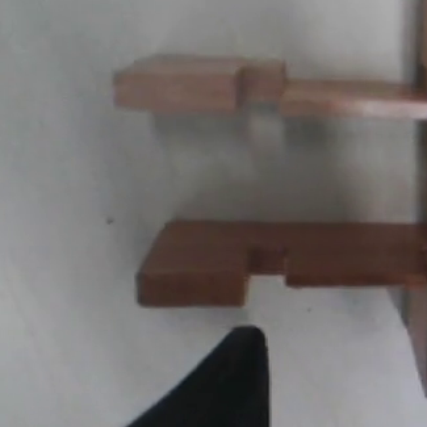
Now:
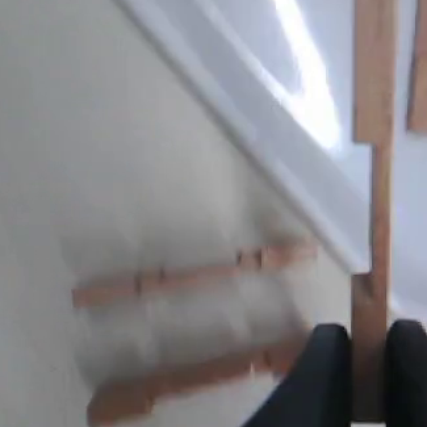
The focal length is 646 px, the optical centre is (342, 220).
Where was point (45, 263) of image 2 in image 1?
[72, 23]
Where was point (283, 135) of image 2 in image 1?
out of view
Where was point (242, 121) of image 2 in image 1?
out of view
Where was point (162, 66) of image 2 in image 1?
out of view
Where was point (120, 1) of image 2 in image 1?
out of view
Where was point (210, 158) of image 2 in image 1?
out of view
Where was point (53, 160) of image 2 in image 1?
out of view
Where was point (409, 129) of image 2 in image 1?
out of view
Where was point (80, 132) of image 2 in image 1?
out of view
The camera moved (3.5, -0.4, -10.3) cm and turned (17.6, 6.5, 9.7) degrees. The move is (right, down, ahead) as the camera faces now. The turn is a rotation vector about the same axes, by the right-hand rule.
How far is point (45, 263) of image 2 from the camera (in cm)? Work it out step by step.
Same point in image 1: (72, 23)
Lens distortion: small
With the camera's turn undone = (72, 23) rotated by (-17.6, -6.5, -9.7) degrees = (-21, 276)
Disparity in x = -21 − 45 = -66 px
Pixels from centre = -21 − 342 = -363 px
Depth = (focal length × move right − pixels from centre × move ahead) ÷ disparity = (646 × 3.5 − (-363) × (-10.3)) ÷ (-66) = (2261 − 3738.9) ÷ (-66) = -1477.9 ÷ (-66) = 22.4 cm
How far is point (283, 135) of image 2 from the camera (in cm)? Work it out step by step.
Same point in image 1: out of view, so can't triangulate
Estimated depth ≈ 22.9 cm
